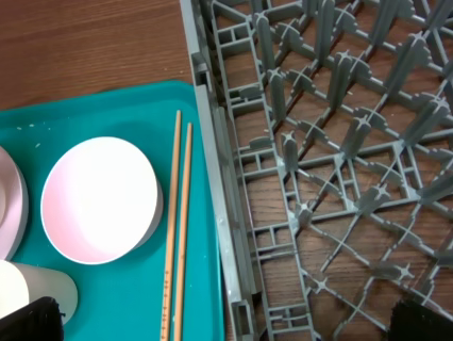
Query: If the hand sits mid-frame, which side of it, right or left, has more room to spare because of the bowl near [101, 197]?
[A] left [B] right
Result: B
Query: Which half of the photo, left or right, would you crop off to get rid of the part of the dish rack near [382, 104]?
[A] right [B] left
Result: A
